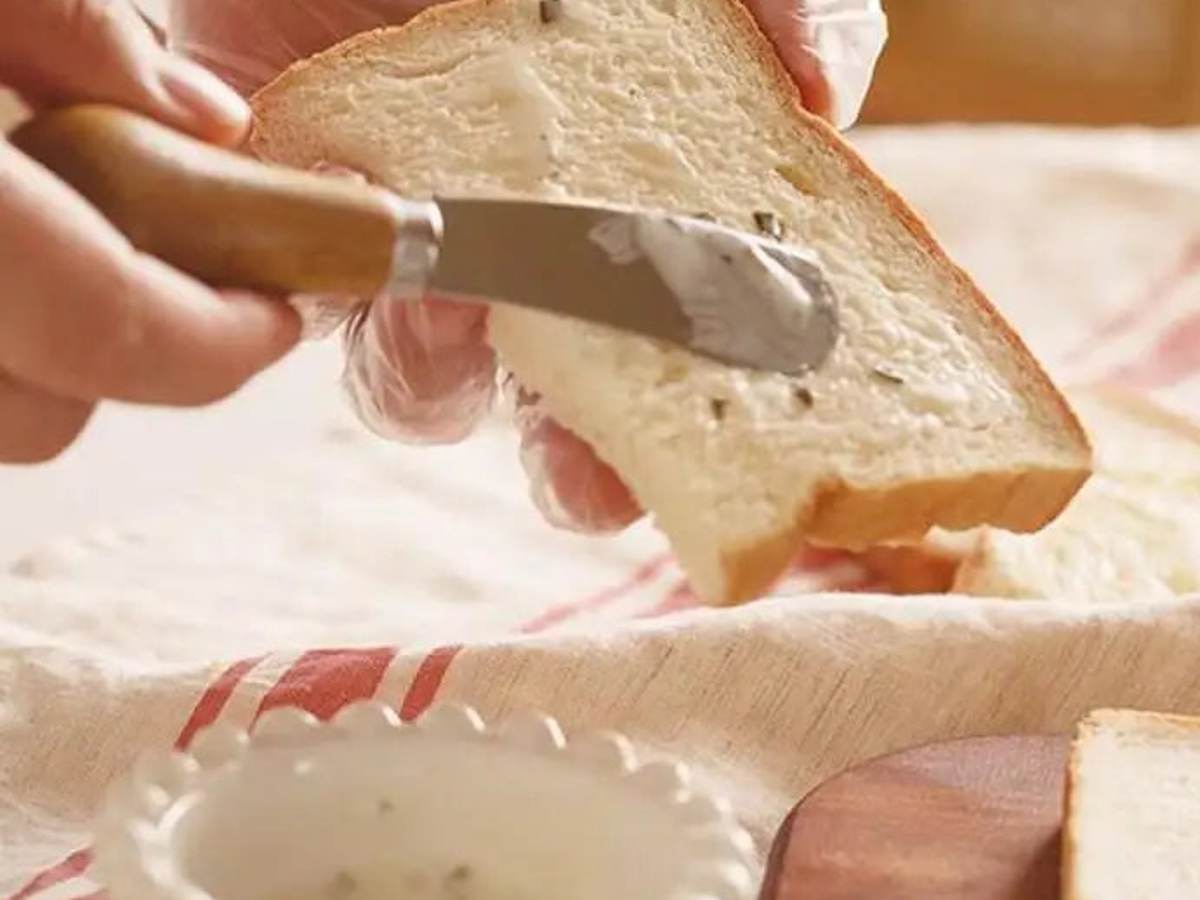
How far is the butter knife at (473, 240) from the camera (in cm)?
61.9
